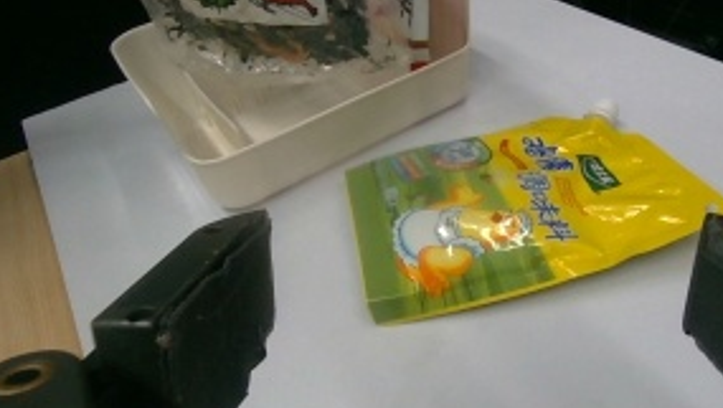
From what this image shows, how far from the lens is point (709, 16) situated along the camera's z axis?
135.5 centimetres

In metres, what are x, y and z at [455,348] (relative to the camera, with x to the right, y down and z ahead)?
(0.048, 0.074, 0.277)

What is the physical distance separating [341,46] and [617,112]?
19.6 centimetres

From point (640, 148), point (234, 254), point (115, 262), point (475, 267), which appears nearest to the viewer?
point (234, 254)

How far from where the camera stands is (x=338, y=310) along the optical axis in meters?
0.310

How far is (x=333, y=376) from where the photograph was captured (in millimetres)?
280

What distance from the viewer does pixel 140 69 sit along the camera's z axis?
0.427 m

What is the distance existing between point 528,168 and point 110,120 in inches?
14.93

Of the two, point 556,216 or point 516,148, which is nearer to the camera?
point 556,216

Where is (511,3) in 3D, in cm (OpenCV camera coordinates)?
(15.7, -20.9, 56.5)

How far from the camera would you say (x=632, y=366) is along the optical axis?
24.7 centimetres

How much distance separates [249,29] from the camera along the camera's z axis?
1.185 feet

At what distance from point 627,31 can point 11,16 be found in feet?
3.905

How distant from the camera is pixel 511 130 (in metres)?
0.383

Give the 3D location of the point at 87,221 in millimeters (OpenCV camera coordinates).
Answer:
(-193, 13, 417)

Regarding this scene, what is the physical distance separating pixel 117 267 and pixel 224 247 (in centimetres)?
32.5

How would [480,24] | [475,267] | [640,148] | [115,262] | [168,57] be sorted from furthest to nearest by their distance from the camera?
1. [480,24]
2. [168,57]
3. [115,262]
4. [640,148]
5. [475,267]

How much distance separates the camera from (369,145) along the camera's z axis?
41.1 centimetres

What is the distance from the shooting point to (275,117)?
0.469 meters

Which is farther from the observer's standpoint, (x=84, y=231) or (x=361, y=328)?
(x=84, y=231)

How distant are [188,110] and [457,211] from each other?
253 millimetres

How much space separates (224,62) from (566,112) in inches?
9.90

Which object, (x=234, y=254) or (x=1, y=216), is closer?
(x=234, y=254)
